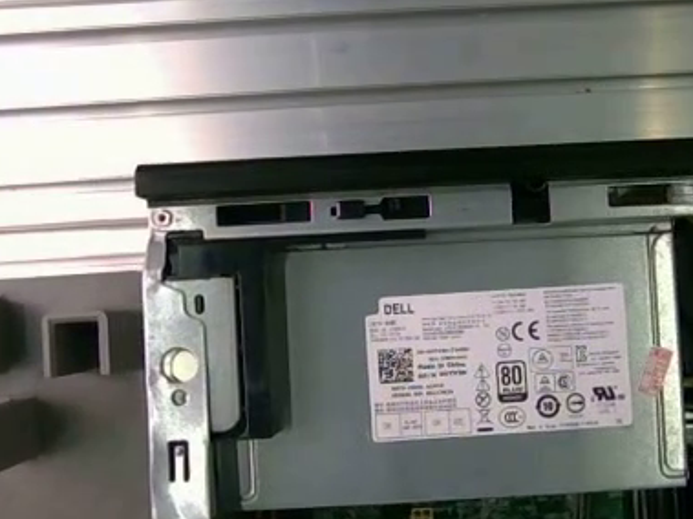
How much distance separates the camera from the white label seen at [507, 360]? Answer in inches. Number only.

8.4

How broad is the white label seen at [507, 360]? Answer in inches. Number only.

1.7

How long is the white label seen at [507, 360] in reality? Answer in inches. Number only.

3.0

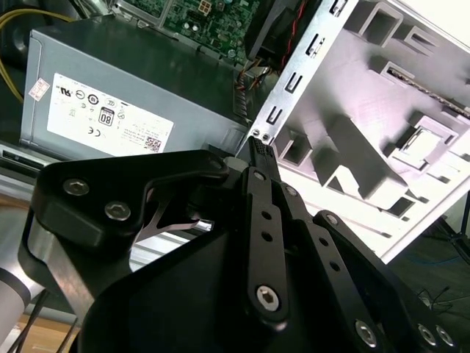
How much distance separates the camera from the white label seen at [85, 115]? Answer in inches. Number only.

7.5

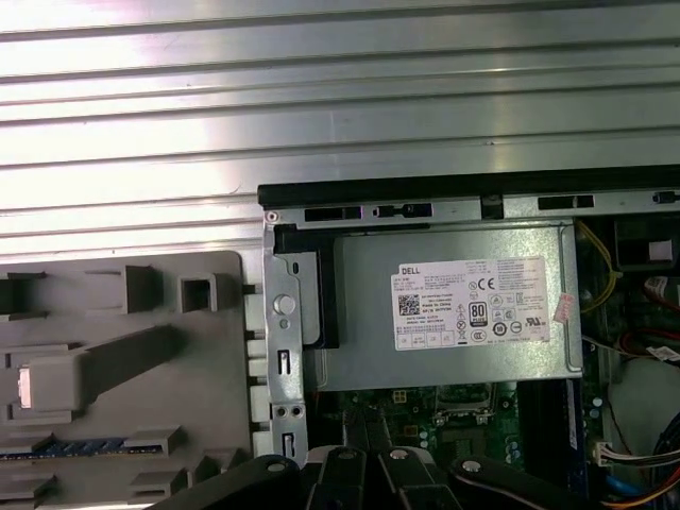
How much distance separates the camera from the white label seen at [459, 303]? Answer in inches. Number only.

8.2

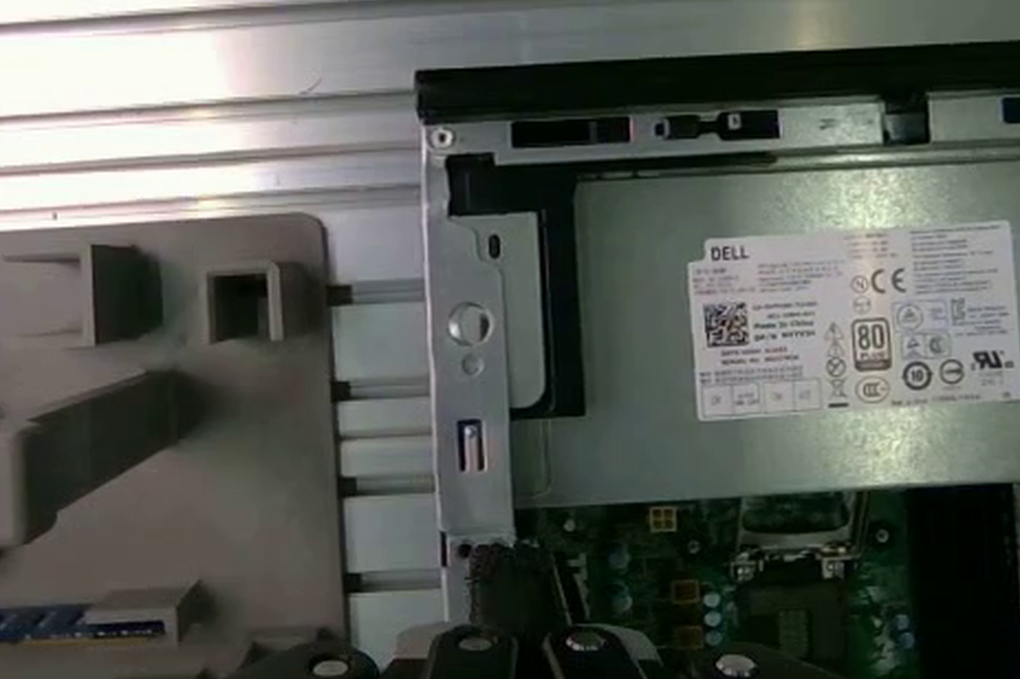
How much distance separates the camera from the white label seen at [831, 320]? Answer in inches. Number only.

8.0

